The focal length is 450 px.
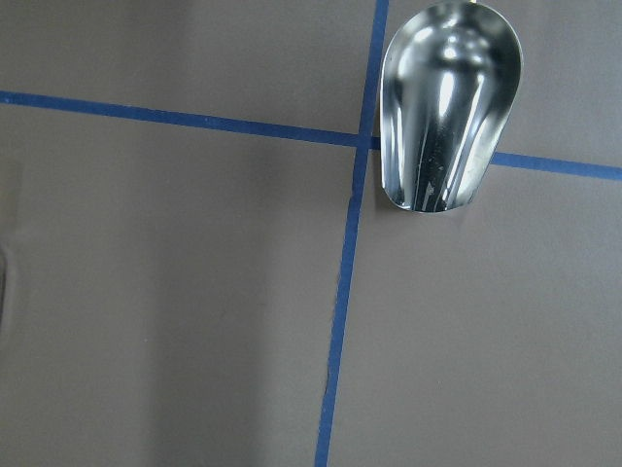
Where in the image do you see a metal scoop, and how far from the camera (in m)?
(447,107), 0.326 m

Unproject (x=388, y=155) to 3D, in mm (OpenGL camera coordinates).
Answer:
(58, 58, -340)

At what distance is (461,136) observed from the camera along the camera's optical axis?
328 mm

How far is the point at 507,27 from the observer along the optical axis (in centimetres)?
30.6

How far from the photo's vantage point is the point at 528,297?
356 millimetres

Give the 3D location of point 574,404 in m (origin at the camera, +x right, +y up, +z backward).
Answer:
(0.209, -0.137, -0.356)

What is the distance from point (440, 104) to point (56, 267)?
0.324 meters

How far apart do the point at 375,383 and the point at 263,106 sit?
238mm

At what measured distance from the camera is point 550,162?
1.164 ft

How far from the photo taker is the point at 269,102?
35.7 centimetres

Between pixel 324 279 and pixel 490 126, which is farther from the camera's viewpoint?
pixel 324 279

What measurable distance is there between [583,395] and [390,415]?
0.155m

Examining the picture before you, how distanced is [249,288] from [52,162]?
0.613 feet

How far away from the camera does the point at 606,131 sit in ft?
1.161

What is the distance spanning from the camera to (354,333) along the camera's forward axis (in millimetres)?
358

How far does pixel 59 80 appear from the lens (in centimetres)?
35.9

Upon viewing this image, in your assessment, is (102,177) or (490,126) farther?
(102,177)
